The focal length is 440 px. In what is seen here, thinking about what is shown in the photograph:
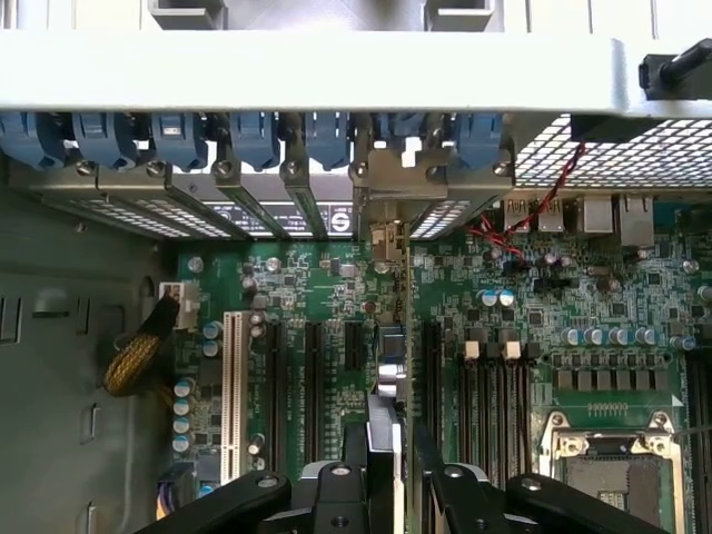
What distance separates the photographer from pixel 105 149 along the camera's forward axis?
0.117m

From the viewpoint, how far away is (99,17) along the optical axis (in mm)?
263

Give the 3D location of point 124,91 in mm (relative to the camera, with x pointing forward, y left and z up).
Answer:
(86, 46, 36)

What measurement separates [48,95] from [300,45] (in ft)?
0.168

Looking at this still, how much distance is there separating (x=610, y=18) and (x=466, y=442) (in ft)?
0.897

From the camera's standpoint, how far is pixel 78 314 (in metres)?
0.163

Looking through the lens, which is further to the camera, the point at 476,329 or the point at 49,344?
the point at 476,329

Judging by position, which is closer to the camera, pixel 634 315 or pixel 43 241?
pixel 43 241

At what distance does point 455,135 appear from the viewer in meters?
0.121

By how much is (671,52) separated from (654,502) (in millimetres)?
233

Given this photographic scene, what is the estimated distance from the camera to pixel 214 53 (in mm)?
87

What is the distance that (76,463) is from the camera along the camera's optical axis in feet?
0.533

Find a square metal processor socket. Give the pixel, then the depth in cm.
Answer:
(612, 456), 22.7 cm

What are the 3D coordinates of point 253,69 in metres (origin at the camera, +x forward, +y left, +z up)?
(0.087, 0.021, 0.041)

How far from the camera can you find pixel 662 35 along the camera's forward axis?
27.3cm

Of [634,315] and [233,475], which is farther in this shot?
[634,315]

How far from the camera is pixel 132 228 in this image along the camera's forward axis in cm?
19.0

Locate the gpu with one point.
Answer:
(384,423)

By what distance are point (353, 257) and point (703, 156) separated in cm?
15.5
